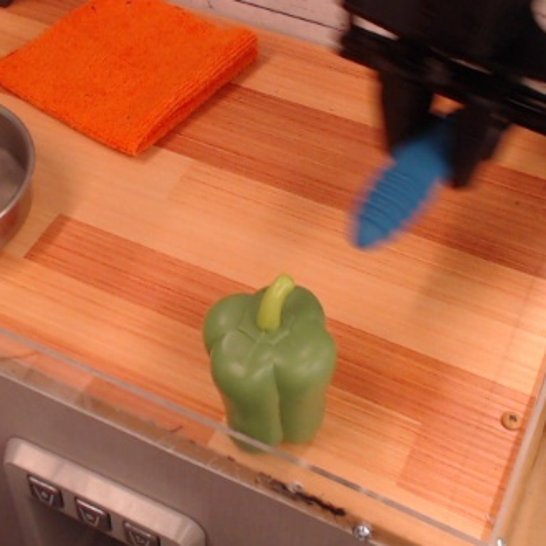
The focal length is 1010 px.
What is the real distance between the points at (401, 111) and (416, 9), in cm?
4.1
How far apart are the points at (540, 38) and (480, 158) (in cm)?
5.0
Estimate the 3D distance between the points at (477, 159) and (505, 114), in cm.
2.2
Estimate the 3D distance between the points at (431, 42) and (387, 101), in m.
0.04
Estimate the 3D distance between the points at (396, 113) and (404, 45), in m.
0.03
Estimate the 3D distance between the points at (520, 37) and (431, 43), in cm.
3.3
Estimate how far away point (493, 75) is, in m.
0.38
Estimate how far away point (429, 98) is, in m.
0.41
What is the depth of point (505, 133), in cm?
40.5
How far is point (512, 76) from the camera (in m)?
0.37
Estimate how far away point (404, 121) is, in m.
0.40
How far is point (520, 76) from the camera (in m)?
0.37
